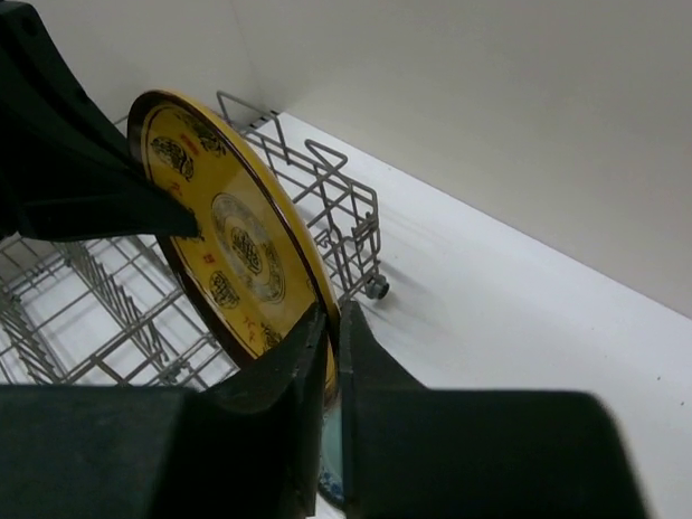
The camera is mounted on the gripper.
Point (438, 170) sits 27.0 in from the camera.
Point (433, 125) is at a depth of 24.9 in.
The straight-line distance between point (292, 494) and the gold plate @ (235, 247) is 6.2 in.
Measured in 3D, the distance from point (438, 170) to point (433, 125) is 3.1 in.
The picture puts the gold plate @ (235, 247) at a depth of 8.4 in.
